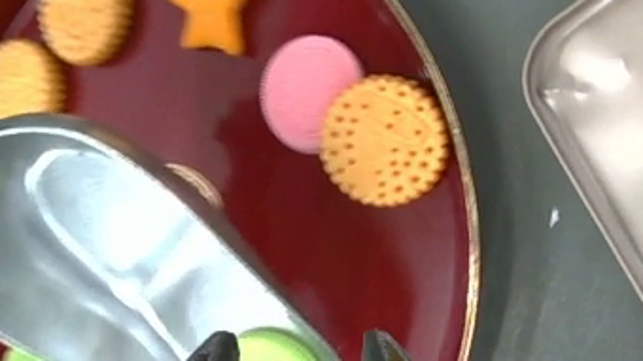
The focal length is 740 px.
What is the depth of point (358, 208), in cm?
29.6
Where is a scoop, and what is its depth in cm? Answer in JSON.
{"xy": [63, 240], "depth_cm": 23.8}
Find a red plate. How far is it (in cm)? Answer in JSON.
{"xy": [358, 267], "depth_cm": 29.9}
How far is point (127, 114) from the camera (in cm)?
34.6
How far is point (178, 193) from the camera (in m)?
0.224
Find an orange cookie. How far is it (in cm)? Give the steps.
Pixel: (382, 131)
Endpoints: (383, 76), (383, 206)
Apparent size = 206 - 76 = 130 px
Actual size ≈ 4.8 cm
Distance = focal length * actual size / apparent size = 740 * 4.8 / 130 = 27.3 cm
